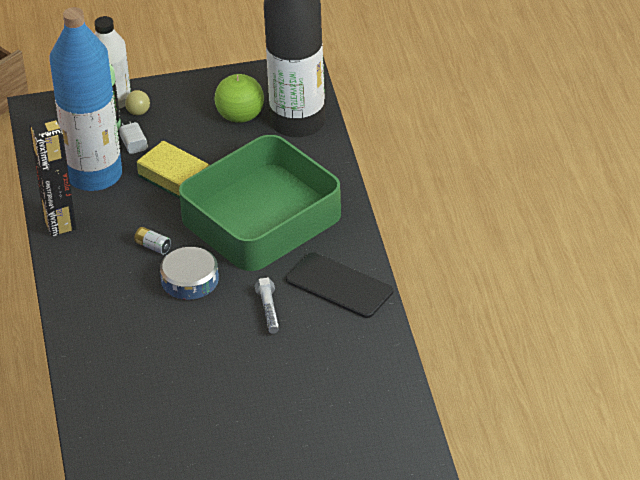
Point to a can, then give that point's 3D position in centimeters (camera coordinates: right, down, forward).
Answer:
(189, 273), at (-19.1, 4.9, 336.4)

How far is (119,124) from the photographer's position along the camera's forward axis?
3.664m

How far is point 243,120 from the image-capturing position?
11.948 feet

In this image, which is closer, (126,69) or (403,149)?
(126,69)

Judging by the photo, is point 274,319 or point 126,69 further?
point 126,69

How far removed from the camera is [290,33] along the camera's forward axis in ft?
11.466

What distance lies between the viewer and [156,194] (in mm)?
3547

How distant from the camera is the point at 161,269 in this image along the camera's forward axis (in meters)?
3.375

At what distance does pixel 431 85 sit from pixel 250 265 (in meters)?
1.387

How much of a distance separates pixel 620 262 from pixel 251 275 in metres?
1.116

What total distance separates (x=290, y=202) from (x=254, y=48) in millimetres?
1344

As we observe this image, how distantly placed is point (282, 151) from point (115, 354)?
1.517 feet

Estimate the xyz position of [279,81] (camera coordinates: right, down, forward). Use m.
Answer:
(-0.063, -0.247, 3.568)

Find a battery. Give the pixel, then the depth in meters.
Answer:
[152,240], 3.436 meters

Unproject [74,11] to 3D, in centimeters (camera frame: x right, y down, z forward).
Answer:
(-36.2, -33.7, 338.2)

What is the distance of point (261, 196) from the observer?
11.585 feet

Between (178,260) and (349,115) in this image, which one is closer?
(178,260)

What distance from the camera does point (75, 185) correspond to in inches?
140.23

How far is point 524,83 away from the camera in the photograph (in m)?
4.700
